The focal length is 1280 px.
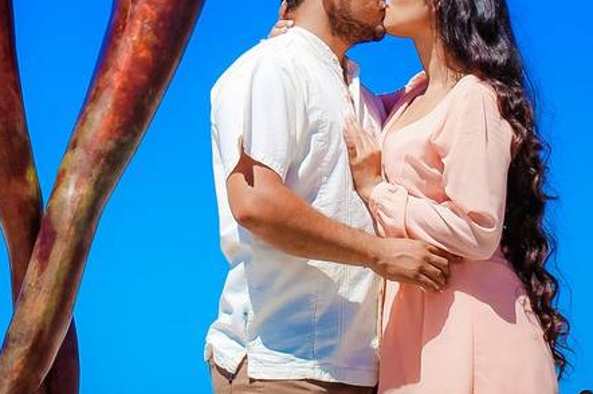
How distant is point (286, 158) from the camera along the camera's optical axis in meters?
2.57

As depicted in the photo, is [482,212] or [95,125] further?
[95,125]

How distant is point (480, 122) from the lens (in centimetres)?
262

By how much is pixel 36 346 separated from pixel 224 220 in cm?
64

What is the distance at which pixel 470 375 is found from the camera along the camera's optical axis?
249cm

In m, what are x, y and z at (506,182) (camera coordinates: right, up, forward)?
(0.43, 0.03, 2.66)

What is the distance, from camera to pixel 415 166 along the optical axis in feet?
8.87

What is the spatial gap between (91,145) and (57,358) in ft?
1.92

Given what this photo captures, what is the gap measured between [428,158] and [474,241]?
0.24 m

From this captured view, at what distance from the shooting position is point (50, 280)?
3.07 metres

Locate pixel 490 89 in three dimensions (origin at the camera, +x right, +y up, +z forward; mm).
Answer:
(408, 228, 2719)

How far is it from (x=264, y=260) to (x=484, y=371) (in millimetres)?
486

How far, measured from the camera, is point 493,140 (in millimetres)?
2628

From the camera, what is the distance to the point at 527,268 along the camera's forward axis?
8.93 feet

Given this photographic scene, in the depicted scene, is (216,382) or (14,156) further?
(14,156)

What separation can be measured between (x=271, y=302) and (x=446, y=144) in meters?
0.48

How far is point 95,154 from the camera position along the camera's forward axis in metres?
3.13

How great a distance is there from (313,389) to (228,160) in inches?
19.3

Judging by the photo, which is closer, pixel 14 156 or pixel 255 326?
pixel 255 326

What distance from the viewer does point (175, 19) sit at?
322 cm

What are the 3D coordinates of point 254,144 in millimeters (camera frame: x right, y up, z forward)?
(-85, 106, 2564)
